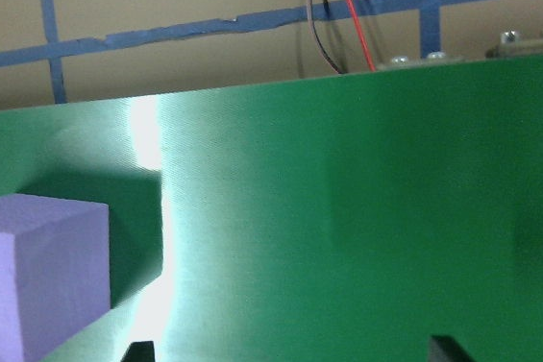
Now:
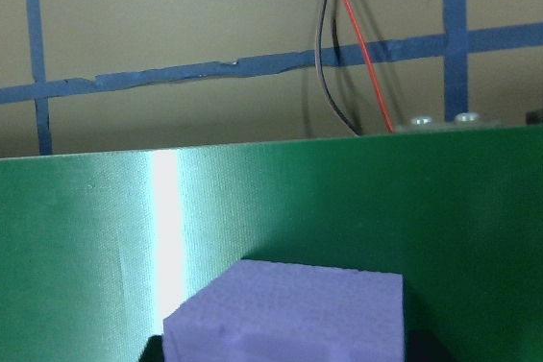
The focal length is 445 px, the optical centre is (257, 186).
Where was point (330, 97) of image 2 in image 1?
[321, 47]
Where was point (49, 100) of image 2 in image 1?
[62, 59]
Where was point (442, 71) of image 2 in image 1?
[418, 22]
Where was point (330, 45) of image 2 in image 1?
[320, 1]
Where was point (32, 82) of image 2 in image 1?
[45, 42]
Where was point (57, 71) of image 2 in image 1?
[68, 32]
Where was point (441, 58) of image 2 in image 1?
[417, 10]
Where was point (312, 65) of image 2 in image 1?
[305, 20]
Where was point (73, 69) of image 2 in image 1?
[84, 29]
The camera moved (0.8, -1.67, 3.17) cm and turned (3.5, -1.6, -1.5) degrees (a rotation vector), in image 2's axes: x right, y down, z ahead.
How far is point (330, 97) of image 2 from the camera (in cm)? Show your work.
Same point in image 1: (321, 47)
Lens distortion: small
Corrected for the turn = (321, 47) rotated by (-3.5, 1.6, 1.5) degrees = (336, 78)
Disparity in y = 78 − 97 = -19 px
Pixels from centre = 78 − 186 = -108 px
Depth = (focal length × move down − pixels from centre × move ahead) / disparity = (445 × (-1.67) − (-108) × 3.17) / (-19) = (-743.15 − (-342.36)) / (-19) = -400.79 / (-19) = 21.1 cm
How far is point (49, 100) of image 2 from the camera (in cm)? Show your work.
Same point in image 1: (62, 59)
Lens distortion: small
Corrected for the turn = (62, 59) rotated by (-3.5, 1.6, 1.5) degrees = (82, 84)
Disparity in x = 82 − 49 = 33 px
Pixels from centre = 82 − 257 = -175 px
Depth = (focal length × move right − pixels from centre × move ahead) / disparity = (445 × 0.8 − (-175) × 3.17) / 33 = (356 − (-554.75)) / 33 = 910.75 / 33 = 27.6 cm
